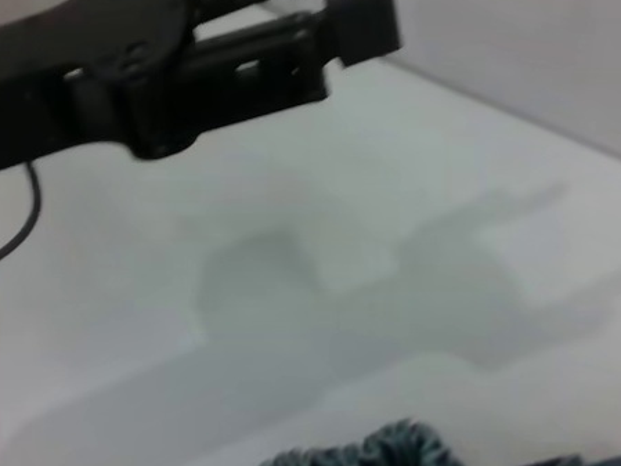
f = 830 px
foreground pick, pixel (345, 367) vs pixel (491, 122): pixel (345, 367)
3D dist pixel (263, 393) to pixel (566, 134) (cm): 20.2
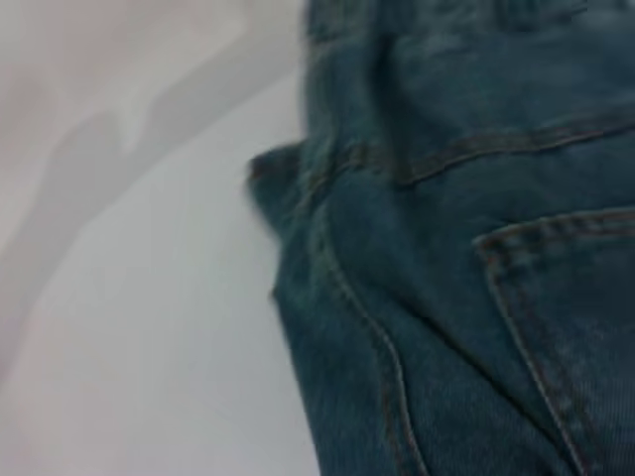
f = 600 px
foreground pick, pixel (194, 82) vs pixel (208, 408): pixel (208, 408)
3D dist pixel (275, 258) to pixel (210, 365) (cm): 6.3
